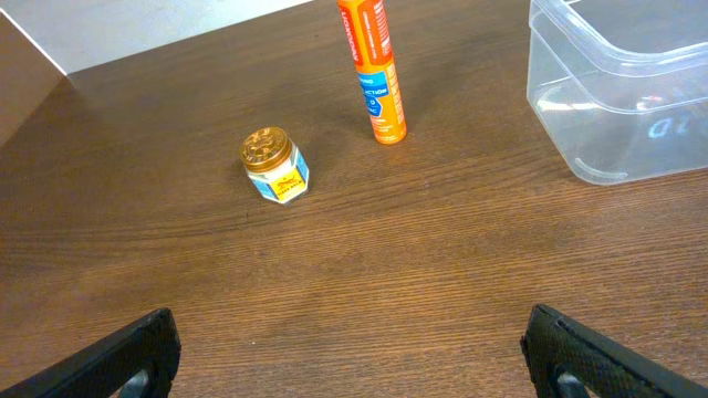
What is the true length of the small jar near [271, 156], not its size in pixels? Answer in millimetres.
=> 59 mm
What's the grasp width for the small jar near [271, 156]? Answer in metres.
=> 0.042 m
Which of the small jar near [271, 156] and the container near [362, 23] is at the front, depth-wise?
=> The container
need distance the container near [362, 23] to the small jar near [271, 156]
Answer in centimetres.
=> 10.9 cm
